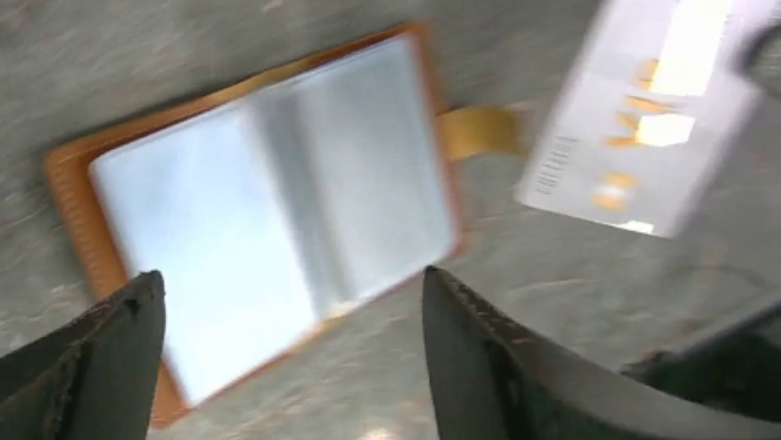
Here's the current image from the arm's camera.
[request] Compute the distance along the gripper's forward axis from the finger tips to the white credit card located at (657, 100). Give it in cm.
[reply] 5.7 cm
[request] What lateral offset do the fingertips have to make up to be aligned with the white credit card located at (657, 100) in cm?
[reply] right 10.2 cm
